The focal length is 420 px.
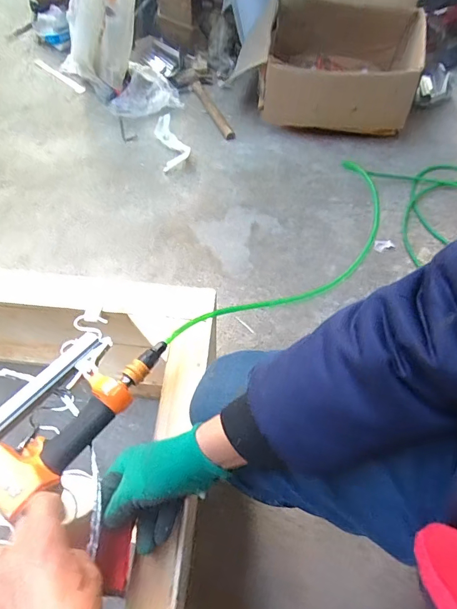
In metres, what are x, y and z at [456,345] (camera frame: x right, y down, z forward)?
(0.155, 0.028, 0.284)

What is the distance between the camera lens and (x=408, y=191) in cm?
107.9

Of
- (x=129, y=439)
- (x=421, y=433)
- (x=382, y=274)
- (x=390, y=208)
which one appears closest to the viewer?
(x=421, y=433)

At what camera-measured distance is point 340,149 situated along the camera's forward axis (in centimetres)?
114.2

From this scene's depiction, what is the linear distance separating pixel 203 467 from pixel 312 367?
6.18 inches

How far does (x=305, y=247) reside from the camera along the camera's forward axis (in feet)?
3.29

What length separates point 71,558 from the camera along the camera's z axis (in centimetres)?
33.5

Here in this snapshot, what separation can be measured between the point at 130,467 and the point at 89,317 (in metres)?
0.25

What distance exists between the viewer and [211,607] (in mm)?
622

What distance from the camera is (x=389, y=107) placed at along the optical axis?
3.786ft

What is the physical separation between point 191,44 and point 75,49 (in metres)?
0.38

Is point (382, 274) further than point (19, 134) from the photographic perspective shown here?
No

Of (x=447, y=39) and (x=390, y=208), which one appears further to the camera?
(x=447, y=39)

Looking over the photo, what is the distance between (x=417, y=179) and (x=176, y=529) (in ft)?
3.27

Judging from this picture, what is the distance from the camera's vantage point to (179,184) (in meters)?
1.11

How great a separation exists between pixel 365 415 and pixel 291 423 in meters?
0.06

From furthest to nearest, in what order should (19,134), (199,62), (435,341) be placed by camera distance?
(199,62) > (19,134) > (435,341)

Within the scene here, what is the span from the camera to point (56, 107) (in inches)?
50.90

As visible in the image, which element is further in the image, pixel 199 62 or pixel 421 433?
pixel 199 62

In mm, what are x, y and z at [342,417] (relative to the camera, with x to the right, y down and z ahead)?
(88, 88, 322)

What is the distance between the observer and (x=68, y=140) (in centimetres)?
120.1

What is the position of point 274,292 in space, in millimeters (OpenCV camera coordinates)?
(102, -25, 929)

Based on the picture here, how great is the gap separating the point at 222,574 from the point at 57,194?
927 millimetres
